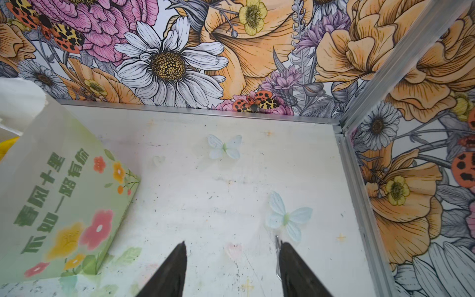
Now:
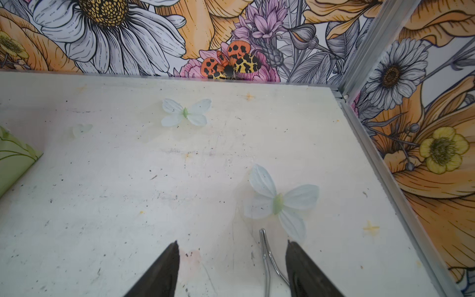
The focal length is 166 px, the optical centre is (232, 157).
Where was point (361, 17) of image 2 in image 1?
[359, 79]
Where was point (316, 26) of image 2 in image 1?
[324, 83]
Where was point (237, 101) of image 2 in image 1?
[260, 137]
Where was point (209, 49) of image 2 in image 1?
[241, 94]
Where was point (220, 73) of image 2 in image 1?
[247, 108]
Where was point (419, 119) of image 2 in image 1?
[388, 165]
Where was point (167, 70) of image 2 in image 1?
[207, 105]
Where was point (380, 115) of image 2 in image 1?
[367, 152]
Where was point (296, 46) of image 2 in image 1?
[308, 95]
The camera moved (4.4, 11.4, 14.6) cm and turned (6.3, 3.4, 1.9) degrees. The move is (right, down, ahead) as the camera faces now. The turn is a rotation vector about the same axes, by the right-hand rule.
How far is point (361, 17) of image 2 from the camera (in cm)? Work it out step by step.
Same point in image 1: (359, 79)
Lens distortion: small, but non-square pixels can throw off triangulation
Depth by eye ≈ 34.1 cm
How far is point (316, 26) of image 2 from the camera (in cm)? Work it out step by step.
Same point in image 1: (324, 83)
Lens distortion: small, but non-square pixels can throw off triangulation
Depth by eye ≈ 35.5 cm
